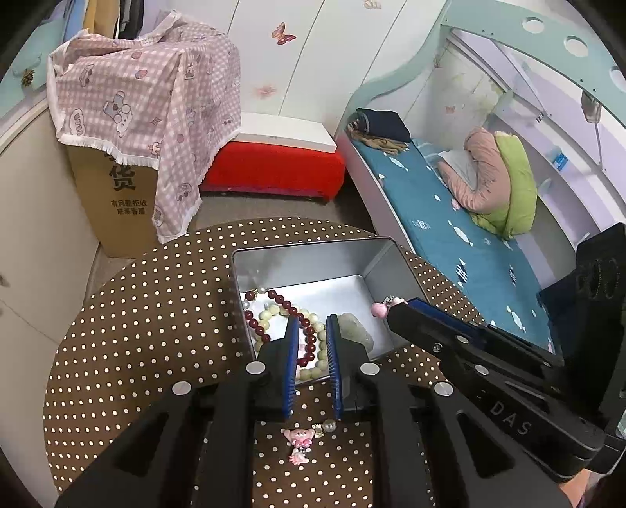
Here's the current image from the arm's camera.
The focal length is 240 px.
How far does the camera sit from the spot at (196, 126)? -> 57.6 centimeters
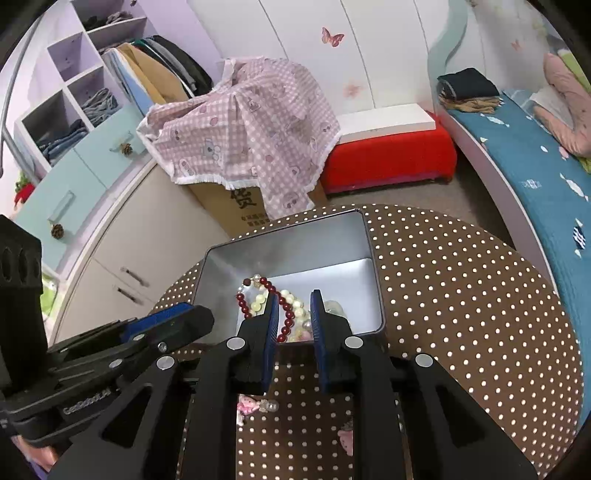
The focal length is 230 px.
How far does the camera sit from the spot at (320, 180)? -> 120.6 centimeters
